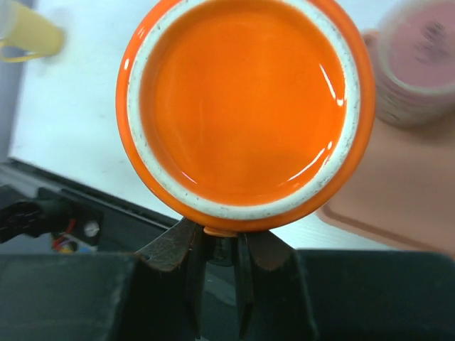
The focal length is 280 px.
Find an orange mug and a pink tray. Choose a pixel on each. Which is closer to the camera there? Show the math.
Orange mug: pixel (245, 97), depth ≈ 9.3 cm
Pink tray: pixel (397, 200), depth ≈ 31.2 cm
Depths: 9.3 < 31.2
Closer: orange mug
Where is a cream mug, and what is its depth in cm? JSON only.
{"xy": [25, 30], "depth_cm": 52.2}
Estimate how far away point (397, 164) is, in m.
0.31
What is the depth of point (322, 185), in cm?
8.5
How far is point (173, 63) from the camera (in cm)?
9.2
